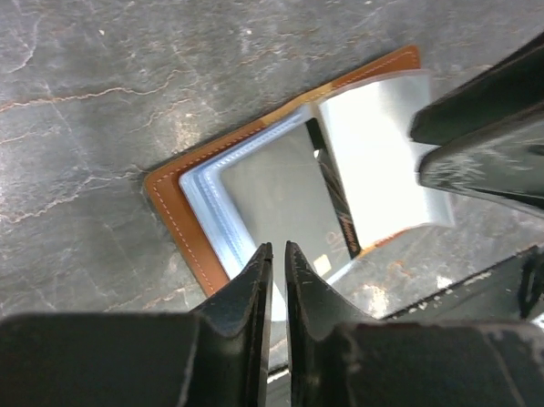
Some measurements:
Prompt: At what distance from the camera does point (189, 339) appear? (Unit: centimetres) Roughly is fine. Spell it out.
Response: three centimetres

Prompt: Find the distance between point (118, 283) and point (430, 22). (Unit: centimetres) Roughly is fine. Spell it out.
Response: twenty-two centimetres

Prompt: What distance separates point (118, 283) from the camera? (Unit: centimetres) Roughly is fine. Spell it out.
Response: fifteen centimetres

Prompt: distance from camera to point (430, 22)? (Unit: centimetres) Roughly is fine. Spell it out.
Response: twenty centimetres

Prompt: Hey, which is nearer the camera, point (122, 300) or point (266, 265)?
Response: point (266, 265)

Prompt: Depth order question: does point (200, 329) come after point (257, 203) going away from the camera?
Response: no

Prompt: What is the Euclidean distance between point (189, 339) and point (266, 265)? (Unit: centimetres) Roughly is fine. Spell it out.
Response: nine centimetres

